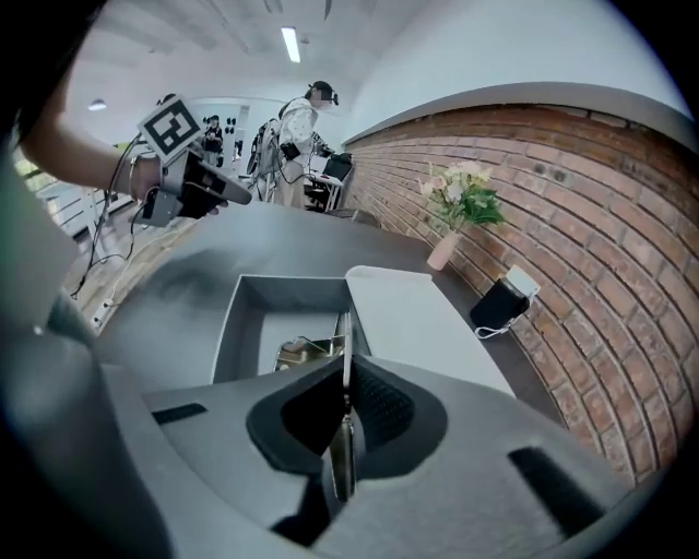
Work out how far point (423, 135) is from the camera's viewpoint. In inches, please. around 31.9 in
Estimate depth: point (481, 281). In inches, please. around 18.4 in
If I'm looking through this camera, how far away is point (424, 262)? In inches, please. around 20.0 in
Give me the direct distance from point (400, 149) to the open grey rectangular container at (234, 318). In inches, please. around 57.7 in
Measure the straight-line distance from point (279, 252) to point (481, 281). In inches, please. around 23.7 in
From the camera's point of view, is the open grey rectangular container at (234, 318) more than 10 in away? no
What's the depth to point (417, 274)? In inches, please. around 8.9 in
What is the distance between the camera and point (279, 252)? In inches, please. around 12.4 in
